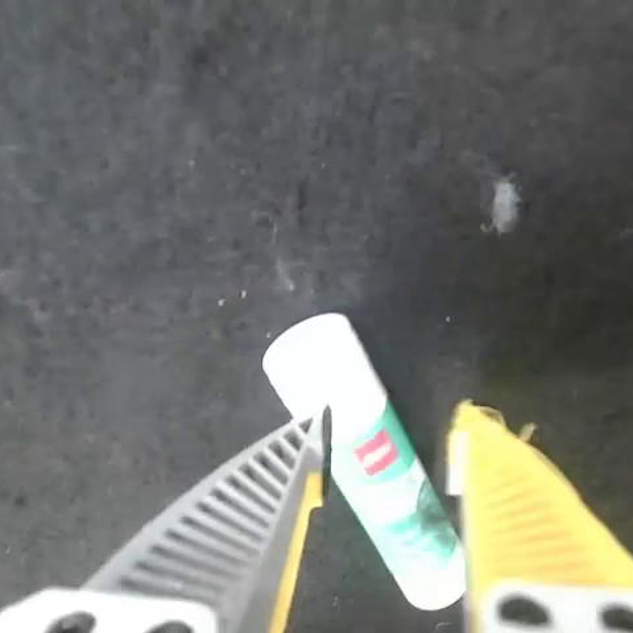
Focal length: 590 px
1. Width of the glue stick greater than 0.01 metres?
yes
